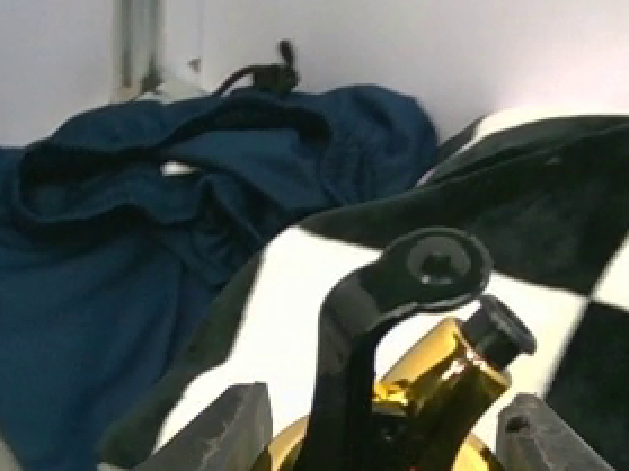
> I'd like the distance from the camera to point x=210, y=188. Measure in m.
0.608 m
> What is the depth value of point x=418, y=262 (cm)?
8.7 cm
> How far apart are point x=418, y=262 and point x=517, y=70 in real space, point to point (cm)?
57.7 cm
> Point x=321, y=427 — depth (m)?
0.097 m
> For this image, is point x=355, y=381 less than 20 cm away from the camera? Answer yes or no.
yes
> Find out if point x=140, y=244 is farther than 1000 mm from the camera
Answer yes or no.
no
